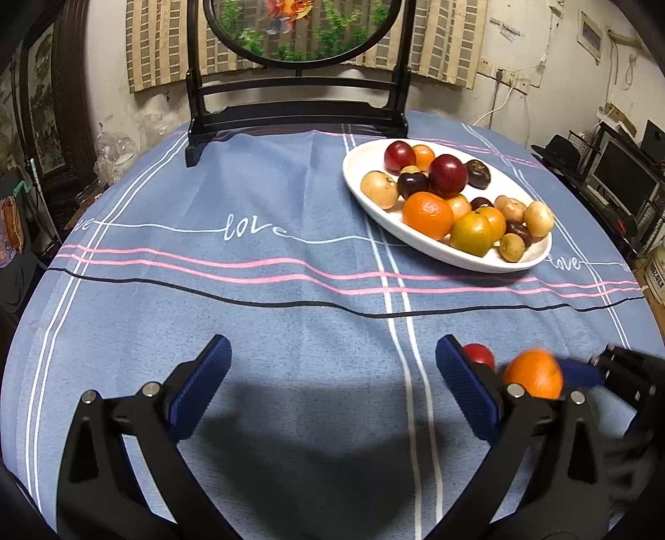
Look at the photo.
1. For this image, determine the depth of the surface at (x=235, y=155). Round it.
Close to 33 cm.
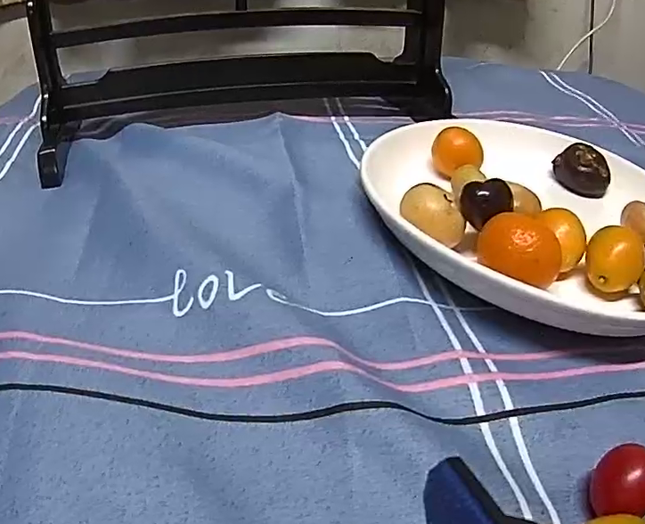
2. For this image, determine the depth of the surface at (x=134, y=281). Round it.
Close to 28 cm.
